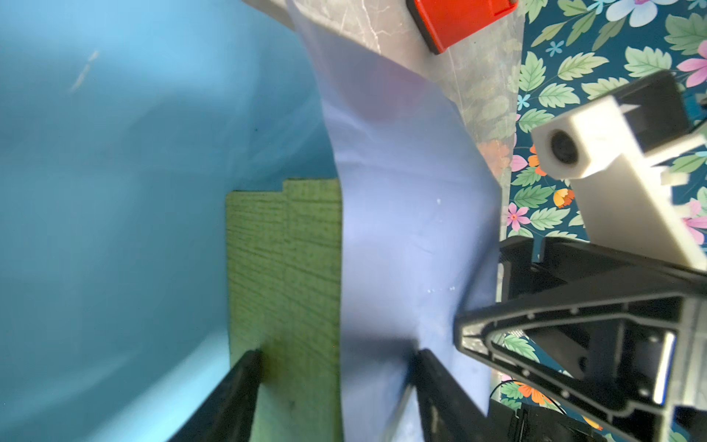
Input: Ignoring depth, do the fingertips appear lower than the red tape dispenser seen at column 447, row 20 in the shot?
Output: Yes.
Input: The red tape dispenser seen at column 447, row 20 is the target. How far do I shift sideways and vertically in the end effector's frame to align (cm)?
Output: Move 9.0 centimetres to the right and 13.5 centimetres up.
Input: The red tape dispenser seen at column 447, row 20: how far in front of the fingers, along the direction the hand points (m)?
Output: 0.185 metres more.
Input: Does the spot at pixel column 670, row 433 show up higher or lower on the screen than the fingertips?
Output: The spot at pixel column 670, row 433 is lower in the image.
